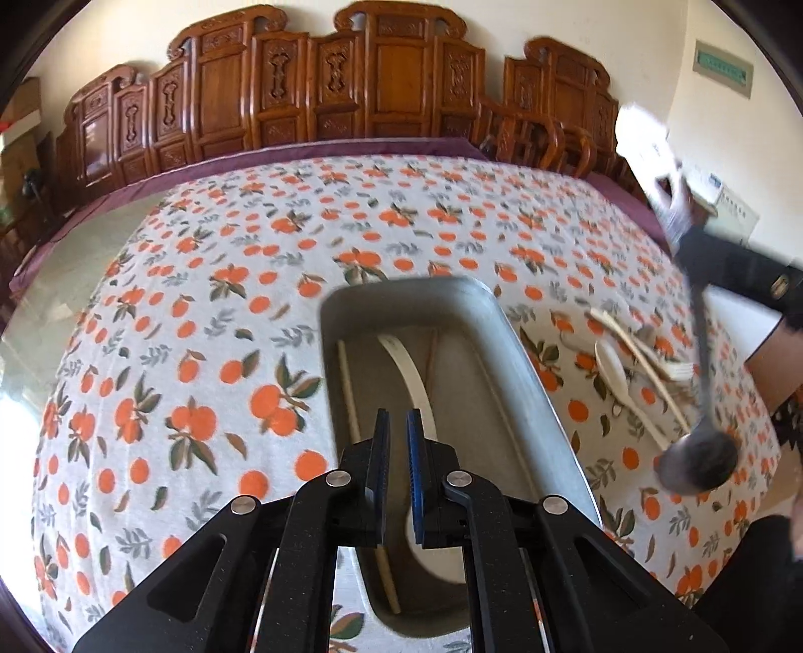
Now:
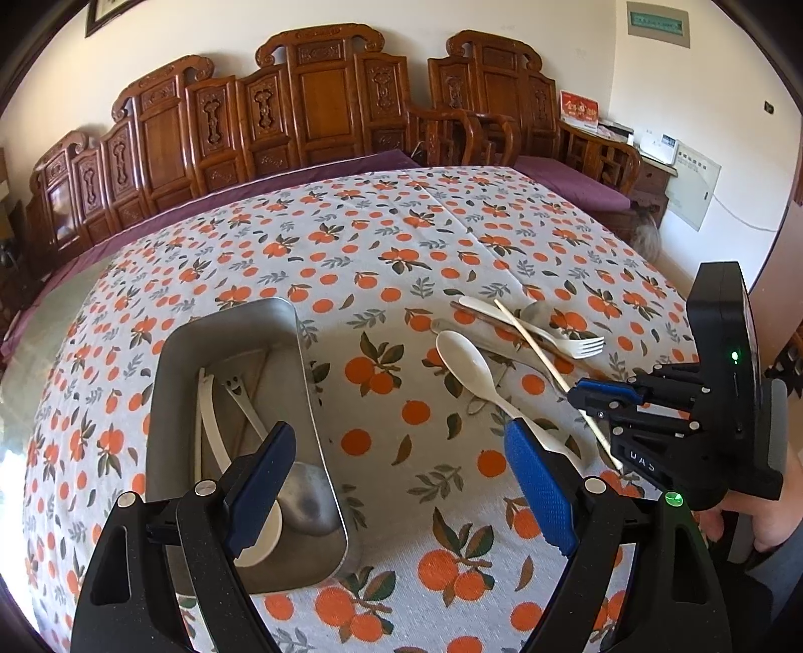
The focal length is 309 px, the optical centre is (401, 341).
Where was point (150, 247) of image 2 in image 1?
[216, 189]
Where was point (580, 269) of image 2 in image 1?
[662, 299]
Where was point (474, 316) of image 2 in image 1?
[602, 328]
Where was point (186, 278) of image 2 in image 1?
[282, 228]
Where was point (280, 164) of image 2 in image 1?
[344, 130]
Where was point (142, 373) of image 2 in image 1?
[237, 334]
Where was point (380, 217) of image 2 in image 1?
[494, 209]
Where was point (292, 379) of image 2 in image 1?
[458, 366]
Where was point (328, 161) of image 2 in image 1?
[394, 136]
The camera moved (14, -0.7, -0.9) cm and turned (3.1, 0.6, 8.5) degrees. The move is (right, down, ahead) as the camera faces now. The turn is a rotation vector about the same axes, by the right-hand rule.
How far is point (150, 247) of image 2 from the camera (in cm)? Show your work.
Match in image 1: (216, 189)
Lens distortion: too large to triangulate
Depth ≈ 45.2 cm
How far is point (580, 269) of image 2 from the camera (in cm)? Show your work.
Match in image 1: (662, 299)
Lens distortion: too large to triangulate
Depth ≈ 35.8 cm
